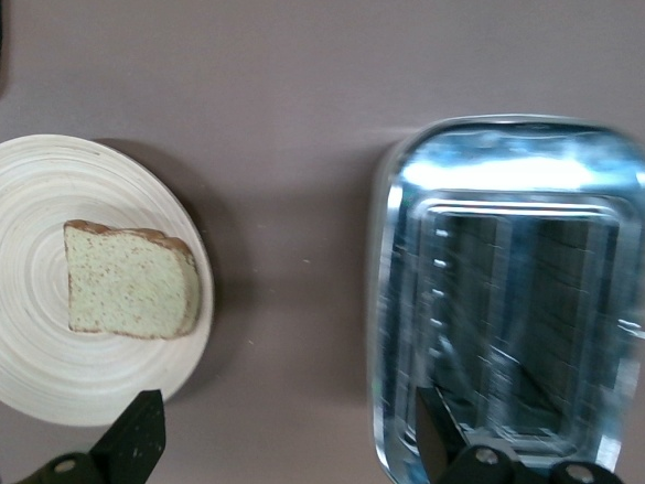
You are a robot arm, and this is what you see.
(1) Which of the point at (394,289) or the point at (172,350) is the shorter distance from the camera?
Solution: It's the point at (394,289).
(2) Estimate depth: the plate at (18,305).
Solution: The depth is 461 mm.
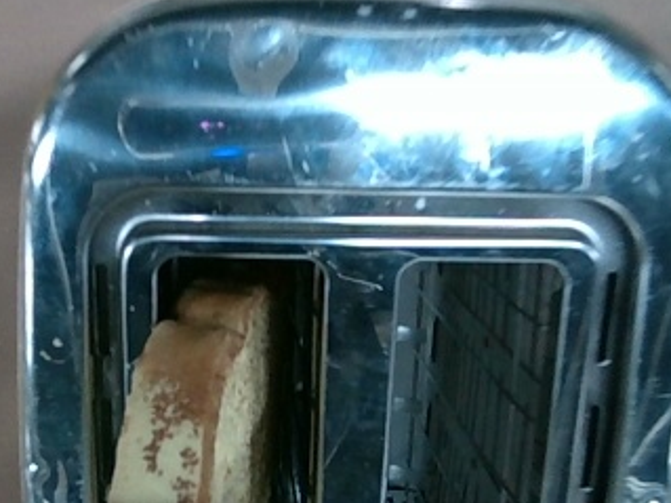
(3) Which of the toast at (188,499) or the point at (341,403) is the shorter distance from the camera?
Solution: It's the toast at (188,499).
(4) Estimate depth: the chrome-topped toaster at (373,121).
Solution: The depth is 166 mm.
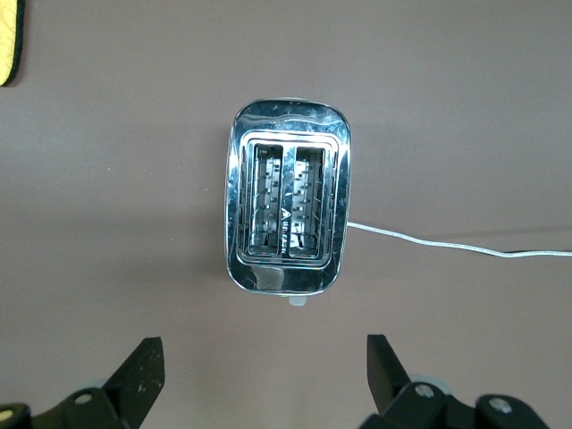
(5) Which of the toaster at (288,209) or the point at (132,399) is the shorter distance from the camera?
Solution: It's the point at (132,399).
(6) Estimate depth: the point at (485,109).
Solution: The depth is 596 mm.
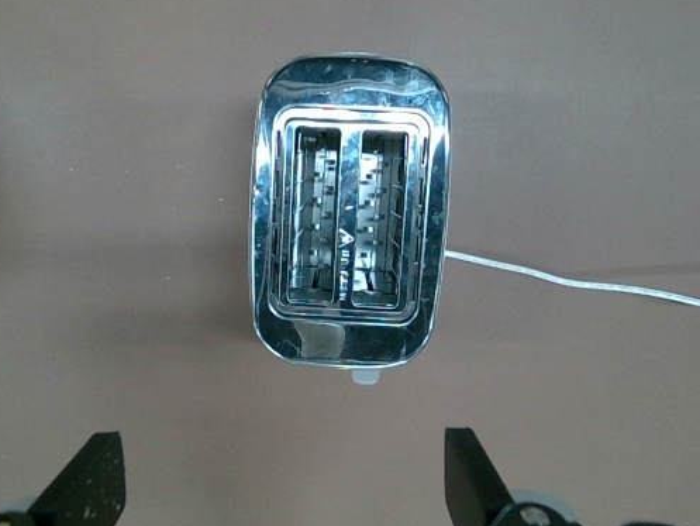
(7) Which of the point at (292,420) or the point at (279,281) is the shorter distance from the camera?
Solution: It's the point at (279,281).
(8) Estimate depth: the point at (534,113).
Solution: The depth is 590 mm.
